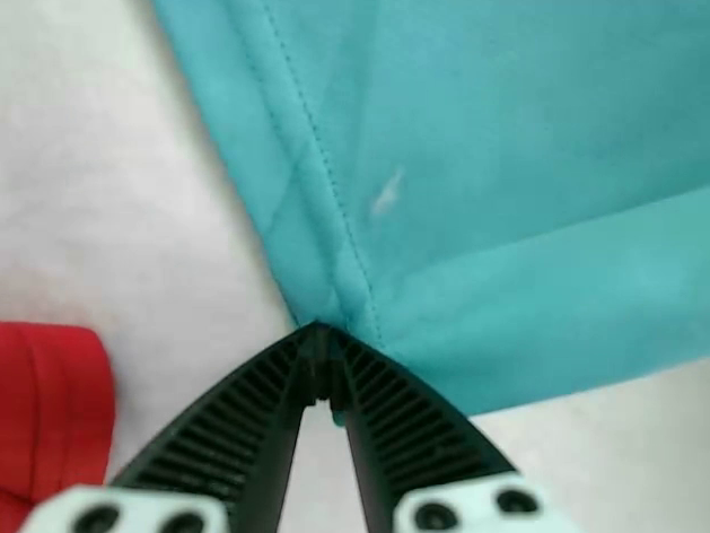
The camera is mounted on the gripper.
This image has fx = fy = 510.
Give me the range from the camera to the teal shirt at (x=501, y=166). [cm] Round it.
11 centimeters from the camera.

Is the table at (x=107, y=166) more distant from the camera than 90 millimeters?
yes

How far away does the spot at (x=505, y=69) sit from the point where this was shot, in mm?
About 108 millimeters.

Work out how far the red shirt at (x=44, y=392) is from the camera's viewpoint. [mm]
It's roughly 112 millimeters from the lens.

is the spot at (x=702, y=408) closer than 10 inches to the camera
yes

